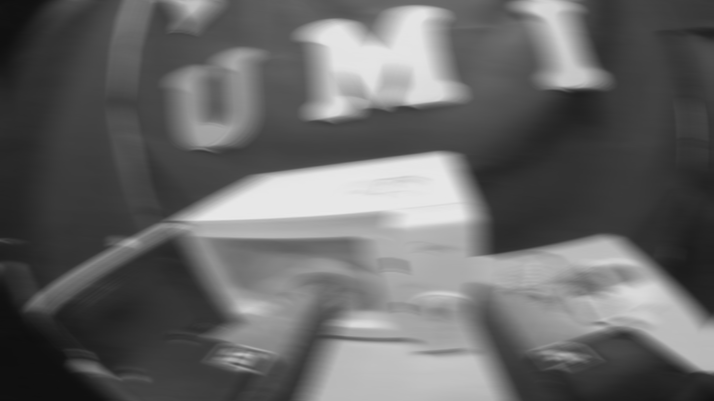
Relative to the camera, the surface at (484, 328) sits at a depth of 11.0 cm.
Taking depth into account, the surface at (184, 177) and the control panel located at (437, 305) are 89.5 cm apart.
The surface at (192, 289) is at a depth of 37.0 cm.
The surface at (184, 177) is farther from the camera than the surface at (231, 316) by 38.3 cm.
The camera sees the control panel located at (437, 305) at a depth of 26.9 cm.
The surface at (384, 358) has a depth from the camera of 33.7 cm.
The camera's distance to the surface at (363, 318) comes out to 37.5 cm.
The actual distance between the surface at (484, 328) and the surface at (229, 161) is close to 79.0 cm.
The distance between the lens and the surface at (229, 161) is 73.7 cm.
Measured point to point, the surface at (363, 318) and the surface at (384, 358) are 7.8 cm apart.
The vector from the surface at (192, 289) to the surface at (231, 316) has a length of 9.7 cm.
